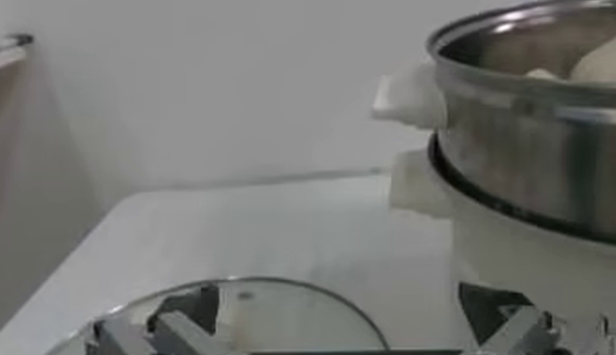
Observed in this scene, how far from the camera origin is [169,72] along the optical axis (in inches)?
28.83

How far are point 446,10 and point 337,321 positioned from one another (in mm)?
382

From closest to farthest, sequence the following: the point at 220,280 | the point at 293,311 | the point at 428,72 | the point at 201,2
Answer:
the point at 428,72
the point at 293,311
the point at 220,280
the point at 201,2

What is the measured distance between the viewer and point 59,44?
2.405 feet

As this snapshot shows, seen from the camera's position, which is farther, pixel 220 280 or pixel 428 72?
pixel 220 280

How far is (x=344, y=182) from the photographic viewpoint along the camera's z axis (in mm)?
738

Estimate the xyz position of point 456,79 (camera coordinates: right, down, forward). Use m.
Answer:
(0.078, -0.052, 0.315)

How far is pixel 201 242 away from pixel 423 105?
1.182 feet

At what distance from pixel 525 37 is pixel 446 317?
0.736 ft

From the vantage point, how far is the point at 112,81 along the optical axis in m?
0.744

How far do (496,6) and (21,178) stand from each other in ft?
2.109

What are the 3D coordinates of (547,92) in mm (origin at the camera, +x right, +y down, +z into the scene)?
(105, -37, 261)

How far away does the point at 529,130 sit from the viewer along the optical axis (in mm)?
278

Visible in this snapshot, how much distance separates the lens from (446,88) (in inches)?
13.13

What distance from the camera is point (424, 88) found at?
0.354 meters

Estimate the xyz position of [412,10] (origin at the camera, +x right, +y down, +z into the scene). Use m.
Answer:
(0.118, -0.190, 0.675)

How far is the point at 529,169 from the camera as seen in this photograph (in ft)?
0.940

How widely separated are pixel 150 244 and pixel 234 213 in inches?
4.01

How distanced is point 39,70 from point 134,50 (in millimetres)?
129

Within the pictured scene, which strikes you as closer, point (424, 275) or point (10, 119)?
point (424, 275)

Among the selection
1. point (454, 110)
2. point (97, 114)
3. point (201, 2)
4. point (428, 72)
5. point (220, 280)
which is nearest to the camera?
point (454, 110)

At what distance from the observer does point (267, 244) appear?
0.619 meters

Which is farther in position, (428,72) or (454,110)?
(428,72)
